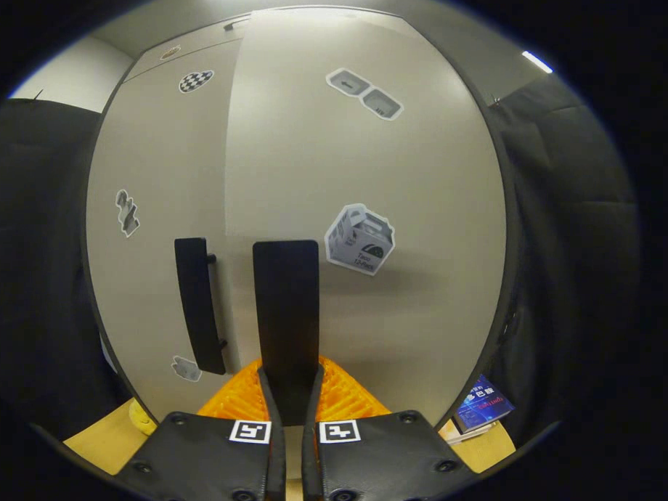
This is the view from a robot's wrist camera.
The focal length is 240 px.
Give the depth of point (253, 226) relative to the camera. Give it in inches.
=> About 6.0 in.
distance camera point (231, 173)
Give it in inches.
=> About 5.6 in.
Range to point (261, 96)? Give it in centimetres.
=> About 13.4 cm.
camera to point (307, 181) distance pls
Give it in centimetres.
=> About 14.8 cm.
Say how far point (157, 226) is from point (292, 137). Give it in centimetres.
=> About 16.5 cm.
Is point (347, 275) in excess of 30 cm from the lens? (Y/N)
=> N.
